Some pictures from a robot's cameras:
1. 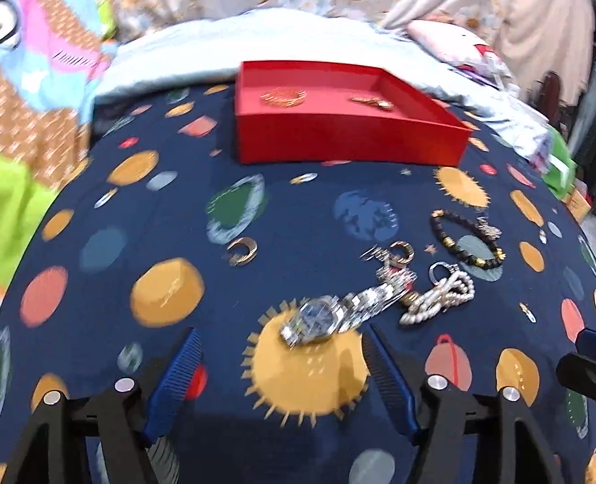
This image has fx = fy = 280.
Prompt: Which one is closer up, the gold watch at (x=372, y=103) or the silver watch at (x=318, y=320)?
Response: silver watch

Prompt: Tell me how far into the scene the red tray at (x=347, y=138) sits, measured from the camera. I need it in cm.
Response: 23.3

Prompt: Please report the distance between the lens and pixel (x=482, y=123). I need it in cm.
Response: 43.3

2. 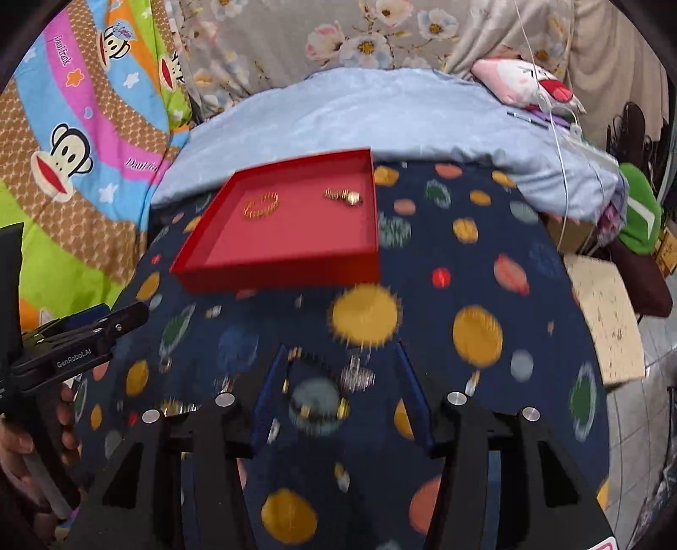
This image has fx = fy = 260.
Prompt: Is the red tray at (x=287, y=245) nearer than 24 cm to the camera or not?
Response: No

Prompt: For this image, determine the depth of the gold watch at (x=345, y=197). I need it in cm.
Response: 35.9

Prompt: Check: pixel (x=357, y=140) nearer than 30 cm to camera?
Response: No

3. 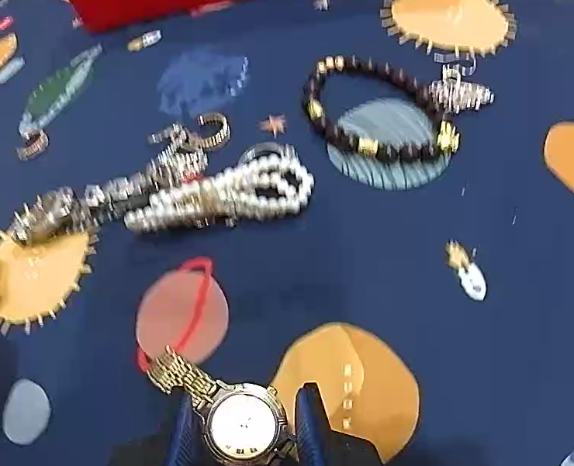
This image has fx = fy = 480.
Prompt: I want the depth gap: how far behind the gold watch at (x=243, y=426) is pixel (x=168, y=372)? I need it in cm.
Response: 4.0

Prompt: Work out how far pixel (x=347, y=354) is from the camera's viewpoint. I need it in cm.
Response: 14.6

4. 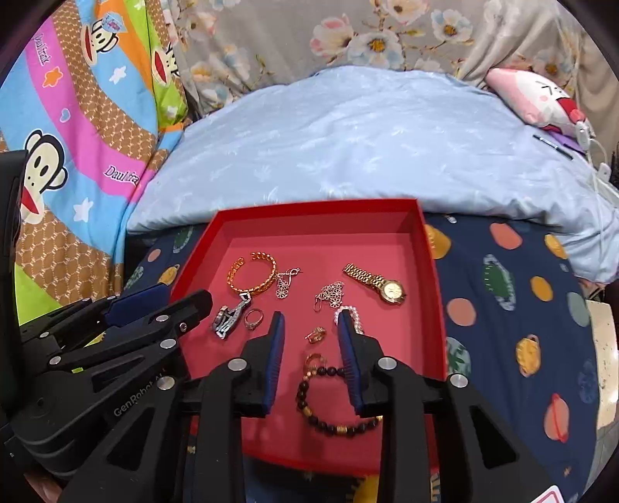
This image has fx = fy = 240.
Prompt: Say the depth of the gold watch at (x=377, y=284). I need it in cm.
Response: 21.8

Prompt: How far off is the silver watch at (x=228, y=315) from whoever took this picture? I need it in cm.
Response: 22.7

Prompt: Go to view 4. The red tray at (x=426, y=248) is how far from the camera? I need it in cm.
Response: 19.3

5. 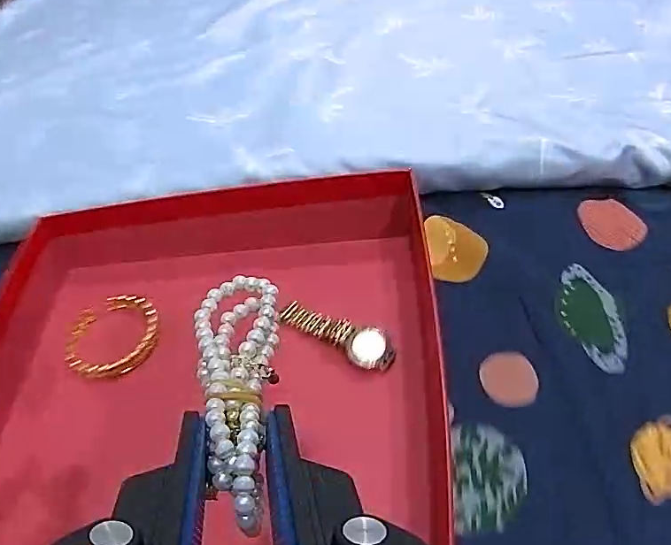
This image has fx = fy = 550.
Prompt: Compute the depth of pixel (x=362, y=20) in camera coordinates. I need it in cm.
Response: 48.6

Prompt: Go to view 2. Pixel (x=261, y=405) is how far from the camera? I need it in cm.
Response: 7.6

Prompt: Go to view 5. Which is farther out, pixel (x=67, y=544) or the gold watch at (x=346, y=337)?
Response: gold watch at (x=346, y=337)

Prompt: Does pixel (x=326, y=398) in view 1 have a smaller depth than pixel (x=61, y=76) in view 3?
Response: Yes

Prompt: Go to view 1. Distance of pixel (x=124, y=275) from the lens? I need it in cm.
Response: 15.7

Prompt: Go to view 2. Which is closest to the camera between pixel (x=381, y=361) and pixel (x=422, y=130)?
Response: pixel (x=381, y=361)

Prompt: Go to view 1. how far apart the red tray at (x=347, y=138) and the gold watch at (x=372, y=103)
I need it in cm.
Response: 18.7

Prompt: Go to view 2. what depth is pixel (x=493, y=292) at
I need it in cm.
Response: 23.5

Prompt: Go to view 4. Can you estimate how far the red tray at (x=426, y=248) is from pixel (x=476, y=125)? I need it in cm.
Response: 45.7

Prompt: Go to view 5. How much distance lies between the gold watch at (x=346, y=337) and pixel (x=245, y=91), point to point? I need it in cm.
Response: 23.6

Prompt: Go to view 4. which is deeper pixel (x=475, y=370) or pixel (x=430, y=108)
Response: pixel (x=430, y=108)

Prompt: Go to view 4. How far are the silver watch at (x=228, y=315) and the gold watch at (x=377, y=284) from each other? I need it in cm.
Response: 14.9

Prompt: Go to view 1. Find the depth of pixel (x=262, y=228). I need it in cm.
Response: 19.2

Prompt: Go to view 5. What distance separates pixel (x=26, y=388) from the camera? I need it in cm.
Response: 28.5

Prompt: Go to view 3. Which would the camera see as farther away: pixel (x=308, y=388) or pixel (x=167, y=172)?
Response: pixel (x=167, y=172)

